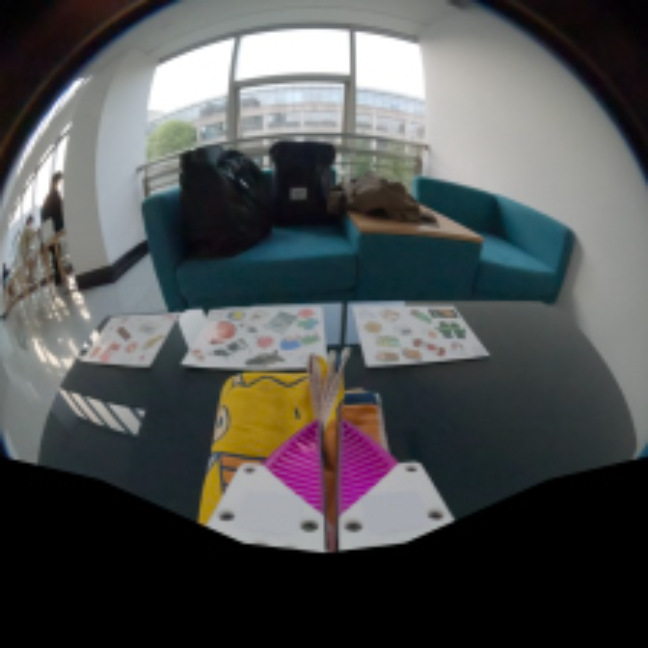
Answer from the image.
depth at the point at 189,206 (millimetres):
625
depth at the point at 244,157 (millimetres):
855
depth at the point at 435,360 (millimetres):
340
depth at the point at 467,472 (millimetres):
198
